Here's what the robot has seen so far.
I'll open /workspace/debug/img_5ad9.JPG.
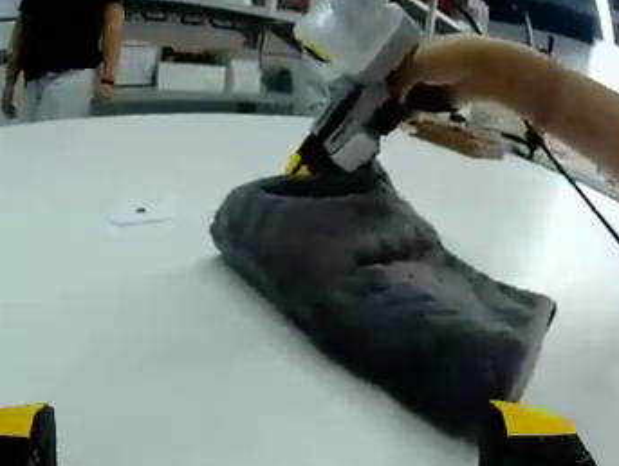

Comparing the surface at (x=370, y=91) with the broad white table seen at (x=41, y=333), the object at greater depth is the surface at (x=370, y=91).
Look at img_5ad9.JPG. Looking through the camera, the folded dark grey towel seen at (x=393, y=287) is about two hundred twenty-one millimetres away.
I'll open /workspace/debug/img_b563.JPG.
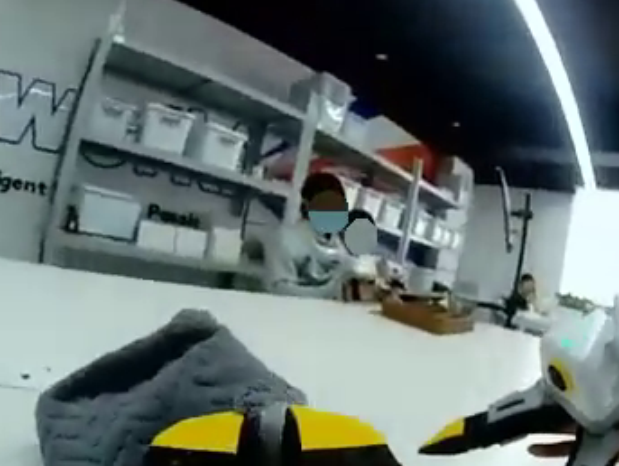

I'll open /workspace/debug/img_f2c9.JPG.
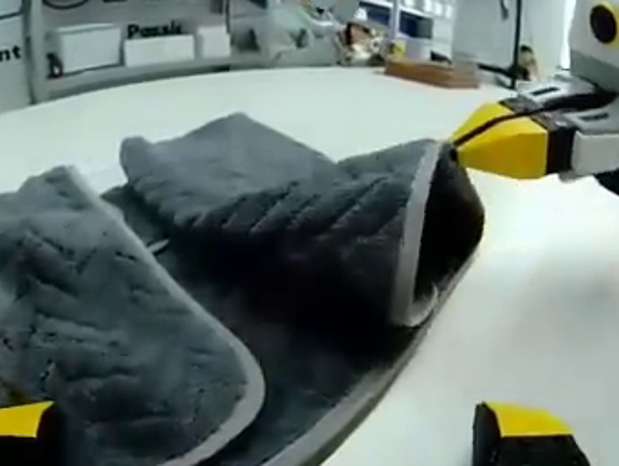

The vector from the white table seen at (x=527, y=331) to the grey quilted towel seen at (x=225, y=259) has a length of one hundred sixty-six millimetres.
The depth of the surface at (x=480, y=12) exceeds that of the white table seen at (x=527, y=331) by four thousand four hundred sixty-two millimetres.
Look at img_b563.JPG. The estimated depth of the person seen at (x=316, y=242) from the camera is one thousand six hundred seventy-six millimetres.
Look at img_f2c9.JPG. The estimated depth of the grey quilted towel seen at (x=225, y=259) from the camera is one hundred eighty-four millimetres.
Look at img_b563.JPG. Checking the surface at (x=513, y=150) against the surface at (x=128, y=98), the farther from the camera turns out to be the surface at (x=513, y=150).
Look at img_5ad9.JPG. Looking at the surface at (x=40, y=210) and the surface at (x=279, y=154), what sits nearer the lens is the surface at (x=40, y=210).
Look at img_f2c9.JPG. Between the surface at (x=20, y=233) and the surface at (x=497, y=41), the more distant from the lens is the surface at (x=497, y=41).
